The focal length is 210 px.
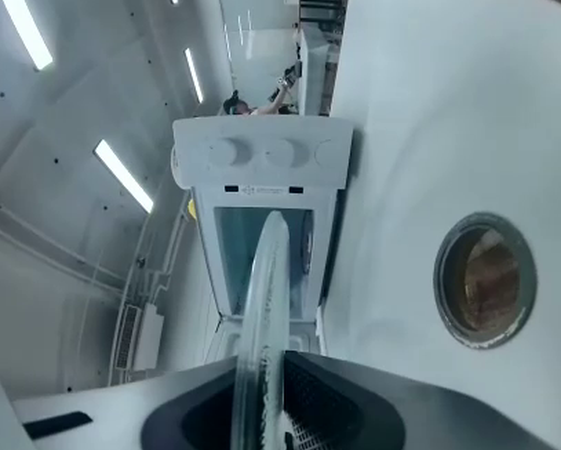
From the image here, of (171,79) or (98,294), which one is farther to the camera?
(171,79)

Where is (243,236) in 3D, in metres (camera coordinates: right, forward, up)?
(-0.119, 0.658, -0.036)

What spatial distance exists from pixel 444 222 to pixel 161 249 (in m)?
4.158

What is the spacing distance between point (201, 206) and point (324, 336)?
0.385m

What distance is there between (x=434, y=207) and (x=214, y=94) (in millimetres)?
5743

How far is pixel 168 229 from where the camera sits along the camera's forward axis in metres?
3.792

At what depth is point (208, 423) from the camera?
0.053 m

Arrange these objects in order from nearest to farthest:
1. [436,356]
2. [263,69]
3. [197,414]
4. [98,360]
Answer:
1. [197,414]
2. [436,356]
3. [98,360]
4. [263,69]

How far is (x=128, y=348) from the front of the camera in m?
2.368

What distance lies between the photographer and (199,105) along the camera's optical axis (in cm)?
491.0

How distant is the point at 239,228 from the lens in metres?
0.624

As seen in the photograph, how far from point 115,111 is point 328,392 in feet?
14.258

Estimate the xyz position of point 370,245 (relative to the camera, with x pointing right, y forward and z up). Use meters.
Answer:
(0.111, 0.246, -0.023)

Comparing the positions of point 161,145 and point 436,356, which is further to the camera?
point 161,145

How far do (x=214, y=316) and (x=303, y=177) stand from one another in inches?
139.60

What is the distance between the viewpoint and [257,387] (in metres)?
0.067

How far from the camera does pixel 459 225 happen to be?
0.327 ft

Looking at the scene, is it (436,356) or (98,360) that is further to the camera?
(98,360)

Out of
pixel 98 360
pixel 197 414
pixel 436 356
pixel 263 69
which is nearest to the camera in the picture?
pixel 197 414

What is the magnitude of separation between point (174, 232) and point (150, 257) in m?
0.688

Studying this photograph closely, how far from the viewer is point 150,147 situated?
147.38 inches

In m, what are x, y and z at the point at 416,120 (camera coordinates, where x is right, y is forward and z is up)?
(0.118, 0.159, 0.095)

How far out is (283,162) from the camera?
0.268 metres
